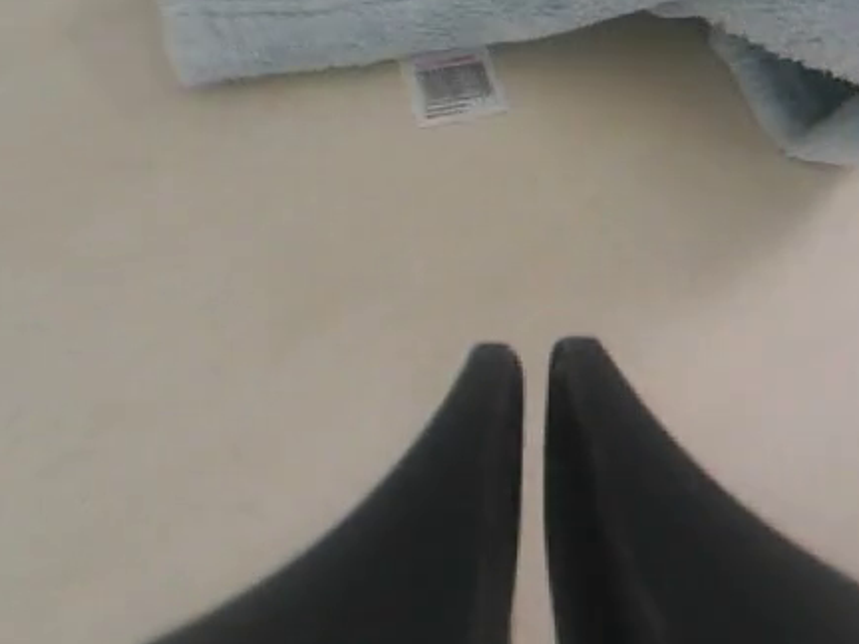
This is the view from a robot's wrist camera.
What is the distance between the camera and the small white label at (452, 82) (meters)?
0.306 meters.

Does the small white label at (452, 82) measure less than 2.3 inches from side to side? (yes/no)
Yes.

